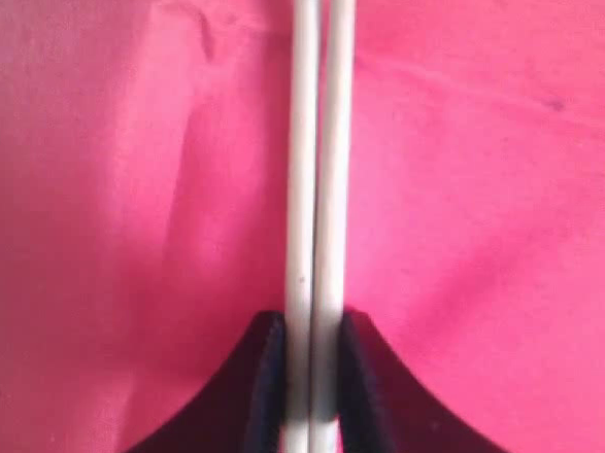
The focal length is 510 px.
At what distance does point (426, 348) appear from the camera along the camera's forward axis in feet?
0.39

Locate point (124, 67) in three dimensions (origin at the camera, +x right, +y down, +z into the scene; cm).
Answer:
(-3.6, -3.2, 10.2)

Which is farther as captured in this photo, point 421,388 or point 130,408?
point 130,408

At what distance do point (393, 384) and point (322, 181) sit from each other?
0.135 ft

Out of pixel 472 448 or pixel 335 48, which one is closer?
pixel 472 448

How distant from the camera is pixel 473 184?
0.11m

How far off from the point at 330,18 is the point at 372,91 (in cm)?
1.7

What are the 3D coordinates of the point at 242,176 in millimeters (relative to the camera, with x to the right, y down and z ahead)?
(-13, -11, 107)

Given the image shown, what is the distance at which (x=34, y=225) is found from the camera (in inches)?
4.44

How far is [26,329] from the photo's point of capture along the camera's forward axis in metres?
0.12

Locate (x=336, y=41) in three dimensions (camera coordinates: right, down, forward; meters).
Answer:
(0.007, -0.036, 0.098)

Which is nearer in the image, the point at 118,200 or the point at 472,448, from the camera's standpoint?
the point at 472,448

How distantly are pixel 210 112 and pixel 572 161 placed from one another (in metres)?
0.08

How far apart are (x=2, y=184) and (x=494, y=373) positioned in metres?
0.12

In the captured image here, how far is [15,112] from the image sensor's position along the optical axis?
10.9 cm

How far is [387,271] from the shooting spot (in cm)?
11.4

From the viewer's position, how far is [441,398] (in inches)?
4.80

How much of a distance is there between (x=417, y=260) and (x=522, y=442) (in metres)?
0.05

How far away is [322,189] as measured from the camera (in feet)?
0.34

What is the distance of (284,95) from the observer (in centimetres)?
10.3

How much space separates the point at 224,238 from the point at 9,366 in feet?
0.20

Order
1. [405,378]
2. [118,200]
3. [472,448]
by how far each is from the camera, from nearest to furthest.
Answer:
1. [472,448]
2. [405,378]
3. [118,200]

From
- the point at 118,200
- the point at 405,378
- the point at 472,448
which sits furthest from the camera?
the point at 118,200
